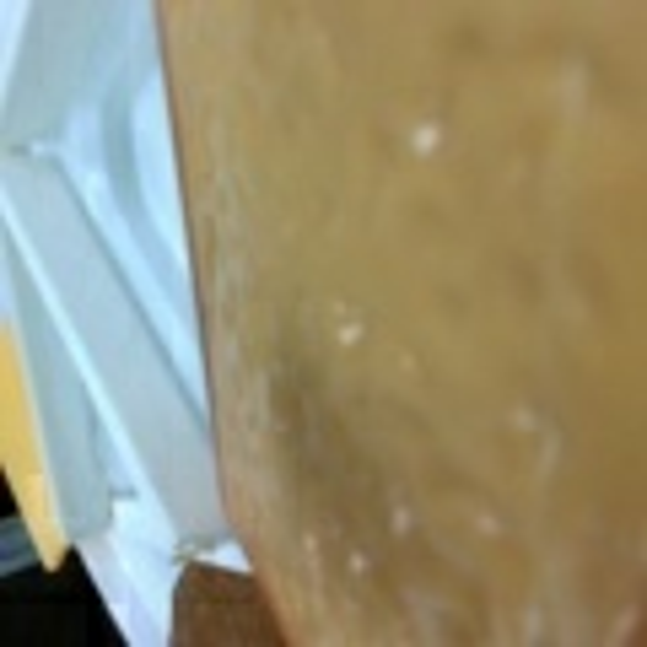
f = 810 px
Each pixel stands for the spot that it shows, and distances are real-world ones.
the point at (24,552) distance from the point at (121,196): 489 millimetres
the point at (256,212) depth: 66 millimetres
closer to viewer the point at (24,552) vs the point at (153,369): the point at (153,369)
the point at (202,175) vs the point at (40,186) nearer: the point at (202,175)
depth reading for the point at (121,196): 139 millimetres
the point at (202,175)–the point at (256,212) distance: 18 millimetres
